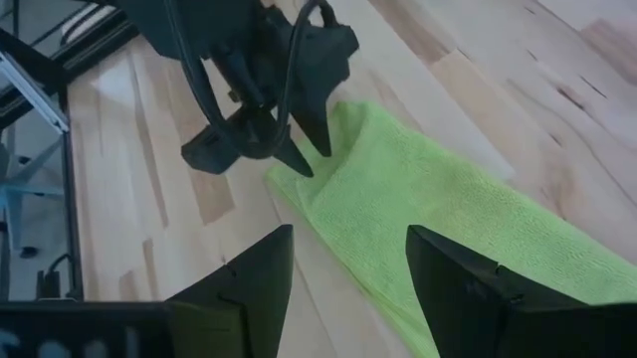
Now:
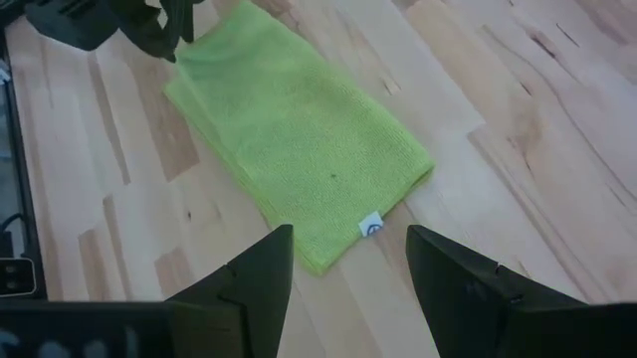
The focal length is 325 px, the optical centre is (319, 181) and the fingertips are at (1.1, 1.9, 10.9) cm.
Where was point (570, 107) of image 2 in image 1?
[602, 156]
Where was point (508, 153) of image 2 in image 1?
[541, 202]
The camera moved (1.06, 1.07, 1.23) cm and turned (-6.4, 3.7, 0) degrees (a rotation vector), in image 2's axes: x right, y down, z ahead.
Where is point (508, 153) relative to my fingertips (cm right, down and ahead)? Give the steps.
Same point in image 1: (541, 202)
Lens distortion: small
With the camera's turn undone = (541, 202) rotated by (6.4, -3.7, 0) degrees = (511, 166)
Disparity in y = 166 - 153 = 13 px
Pixels from centre = 166 - 181 = -15 px
Depth = (focal length × move down - pixels from centre × move ahead) / disparity = (325 × 1.07 - (-15) × 1.23) / 13 = (347.75 - (-18.45)) / 13 = 366.2 / 13 = 28.2 cm
Right of the camera = (x - centre x) × depth / focal length = (508 - 319) × 28.2 / 325 = 16.4 cm
Down from the camera = (y - centre y) × depth / focal length = (153 - 181) × 28.2 / 325 = -2.4 cm
From the fingertips = (right, down, depth) - fingertips = (16.4, -2.4, 28.2) - (1.1, 1.9, 10.9) = (15.3, -4.3, 17.3) cm
If I closed now, would that point be between the fingertips? no
